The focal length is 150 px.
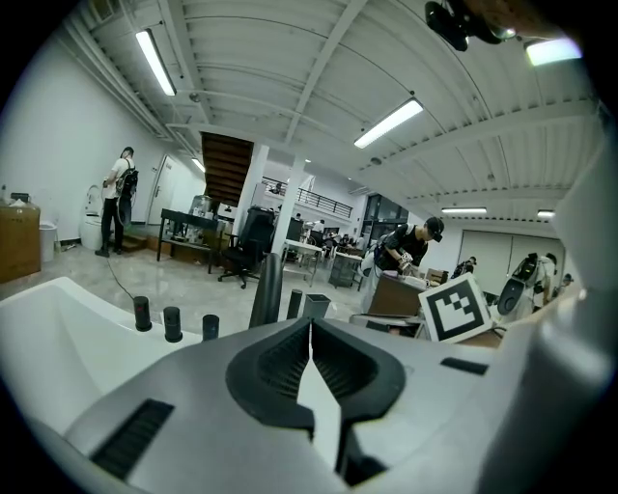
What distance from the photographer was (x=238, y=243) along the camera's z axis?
3.073 meters

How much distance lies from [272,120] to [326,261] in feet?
13.899

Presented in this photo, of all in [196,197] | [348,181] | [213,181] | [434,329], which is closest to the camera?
[434,329]

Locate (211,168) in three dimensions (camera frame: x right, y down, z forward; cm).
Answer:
(-270.4, -222.3, 336.4)

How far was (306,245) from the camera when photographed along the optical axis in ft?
9.790

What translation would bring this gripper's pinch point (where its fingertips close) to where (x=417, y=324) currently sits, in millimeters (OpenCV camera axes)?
(131, 45, 37)

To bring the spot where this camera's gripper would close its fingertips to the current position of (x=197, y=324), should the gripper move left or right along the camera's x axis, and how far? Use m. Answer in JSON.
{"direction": "left", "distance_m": 0.998}

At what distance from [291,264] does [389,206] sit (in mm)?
4890

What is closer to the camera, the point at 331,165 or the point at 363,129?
the point at 363,129

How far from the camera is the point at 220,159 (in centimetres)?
321.6

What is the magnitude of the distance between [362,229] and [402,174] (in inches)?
117.46

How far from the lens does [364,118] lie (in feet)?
5.734

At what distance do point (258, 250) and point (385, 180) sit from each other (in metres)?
3.694

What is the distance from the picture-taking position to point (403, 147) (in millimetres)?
2072

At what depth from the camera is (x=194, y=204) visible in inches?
124.32

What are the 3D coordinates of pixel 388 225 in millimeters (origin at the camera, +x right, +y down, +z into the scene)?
(3301, -912, 5537)

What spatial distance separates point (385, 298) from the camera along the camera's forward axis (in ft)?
3.908

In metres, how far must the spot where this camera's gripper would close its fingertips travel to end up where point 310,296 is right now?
1.685

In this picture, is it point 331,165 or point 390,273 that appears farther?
point 331,165

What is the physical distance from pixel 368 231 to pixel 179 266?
5924 mm

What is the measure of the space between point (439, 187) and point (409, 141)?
179.1cm

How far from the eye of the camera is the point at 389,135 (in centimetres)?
193.6

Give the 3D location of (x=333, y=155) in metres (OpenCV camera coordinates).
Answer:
(0.593, -2.167, 3.090)

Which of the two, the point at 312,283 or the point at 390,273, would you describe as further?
the point at 312,283

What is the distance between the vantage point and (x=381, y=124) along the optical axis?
1463 millimetres

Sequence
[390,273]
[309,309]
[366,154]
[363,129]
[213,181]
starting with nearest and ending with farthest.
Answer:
[390,273] → [309,309] → [363,129] → [366,154] → [213,181]

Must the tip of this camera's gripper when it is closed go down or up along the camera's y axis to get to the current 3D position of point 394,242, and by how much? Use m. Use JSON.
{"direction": "up", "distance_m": 0.106}
